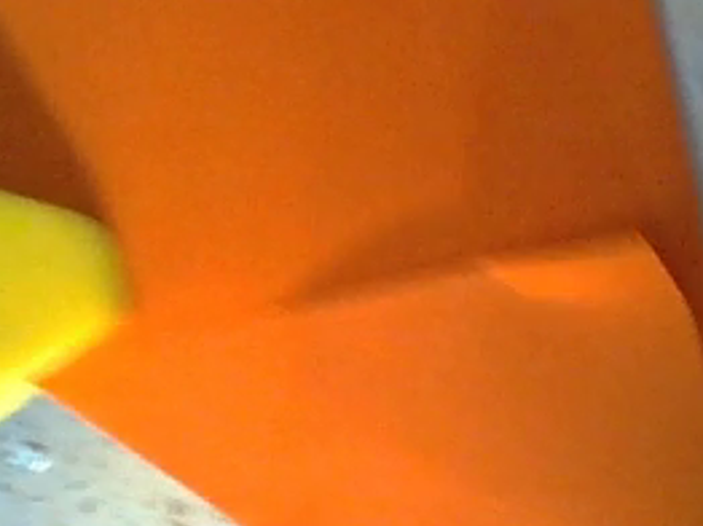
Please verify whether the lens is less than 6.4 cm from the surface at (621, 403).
no
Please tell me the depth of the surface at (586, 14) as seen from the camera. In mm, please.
127 mm
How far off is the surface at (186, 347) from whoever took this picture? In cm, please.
15.2 cm
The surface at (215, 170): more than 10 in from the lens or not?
no
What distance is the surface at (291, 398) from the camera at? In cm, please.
14.8 cm
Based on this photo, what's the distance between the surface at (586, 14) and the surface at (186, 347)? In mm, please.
71 mm
